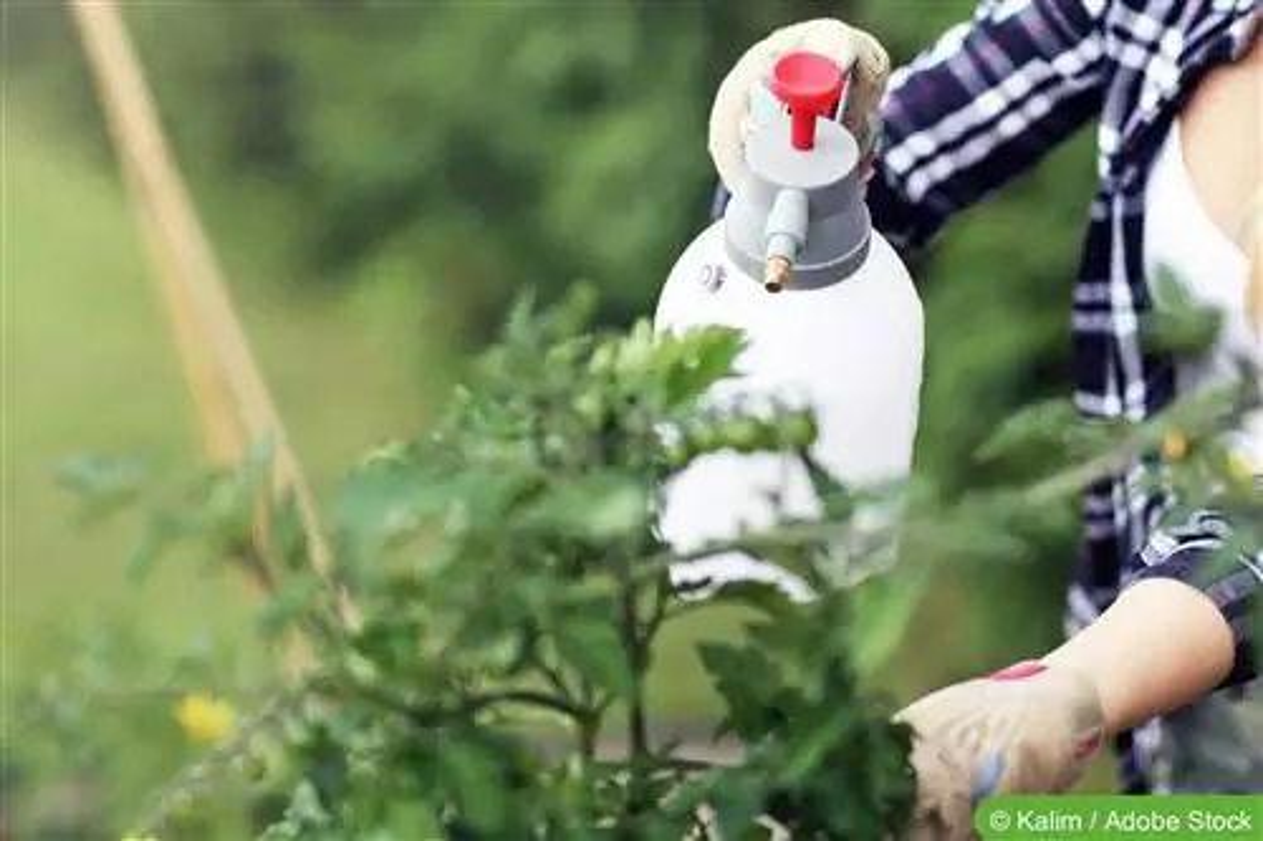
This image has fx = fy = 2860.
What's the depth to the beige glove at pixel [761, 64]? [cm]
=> 161.3 centimeters
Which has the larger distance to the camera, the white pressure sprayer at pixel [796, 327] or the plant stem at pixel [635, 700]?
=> the white pressure sprayer
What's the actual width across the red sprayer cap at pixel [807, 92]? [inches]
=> 1.5 inches
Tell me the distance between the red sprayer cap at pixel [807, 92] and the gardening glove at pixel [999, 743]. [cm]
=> 35.1 centimeters
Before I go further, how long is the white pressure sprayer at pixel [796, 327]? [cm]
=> 27.7 centimeters
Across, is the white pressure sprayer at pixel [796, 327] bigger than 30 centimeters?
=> no
